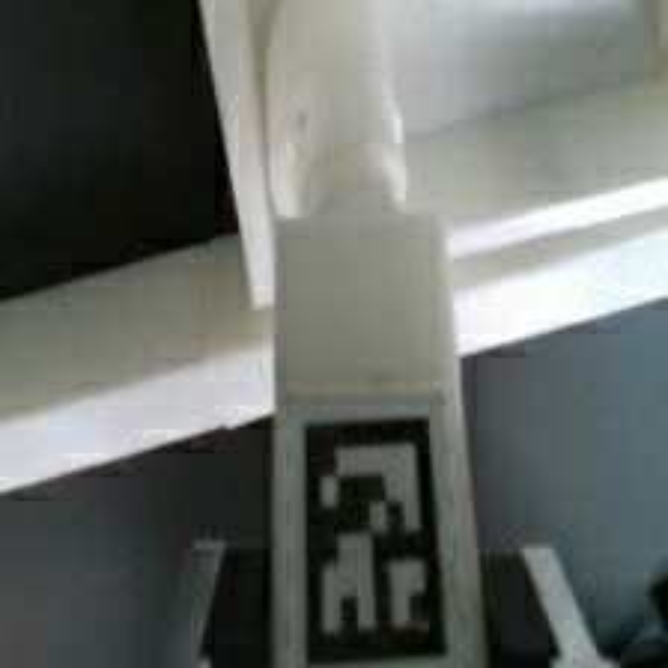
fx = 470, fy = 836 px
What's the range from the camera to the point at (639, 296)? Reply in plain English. From the look of it, the point at (639, 296) is 16.4 centimetres from the camera.
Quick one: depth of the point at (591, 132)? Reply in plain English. Seen from the camera, the point at (591, 132) lies at a depth of 15.1 centimetres.
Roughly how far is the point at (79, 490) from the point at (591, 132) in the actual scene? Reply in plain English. The 3D distance between the point at (79, 490) and the point at (591, 132) comes to 22.9 centimetres.
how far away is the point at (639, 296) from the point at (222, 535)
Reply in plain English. The actual distance between the point at (222, 535) and the point at (639, 296) is close to 20.7 centimetres.
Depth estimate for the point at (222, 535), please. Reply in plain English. Looking through the camera, the point at (222, 535) is about 26.1 centimetres away.
